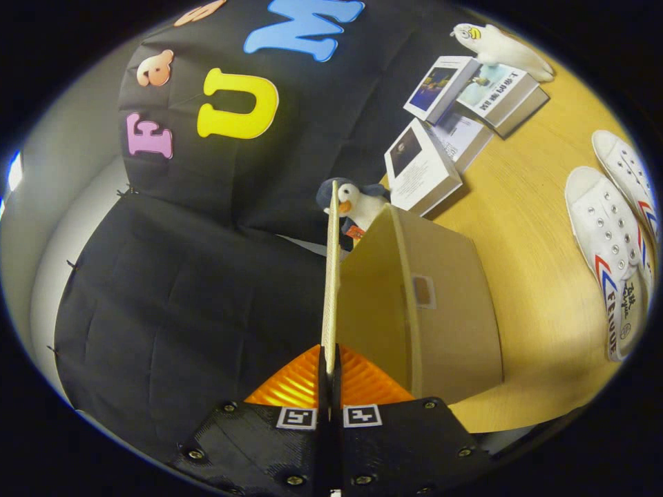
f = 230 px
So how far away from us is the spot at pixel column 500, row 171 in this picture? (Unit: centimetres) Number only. 27.5
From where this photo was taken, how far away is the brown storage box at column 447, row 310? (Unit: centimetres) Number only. 20.7
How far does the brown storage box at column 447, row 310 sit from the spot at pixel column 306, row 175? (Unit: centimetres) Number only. 80.4
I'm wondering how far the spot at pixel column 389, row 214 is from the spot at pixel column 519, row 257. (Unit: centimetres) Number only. 19.8
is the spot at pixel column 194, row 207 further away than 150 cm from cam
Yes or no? No.
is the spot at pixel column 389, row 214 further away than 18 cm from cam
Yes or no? Yes.
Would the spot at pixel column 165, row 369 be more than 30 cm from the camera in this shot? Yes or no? Yes.
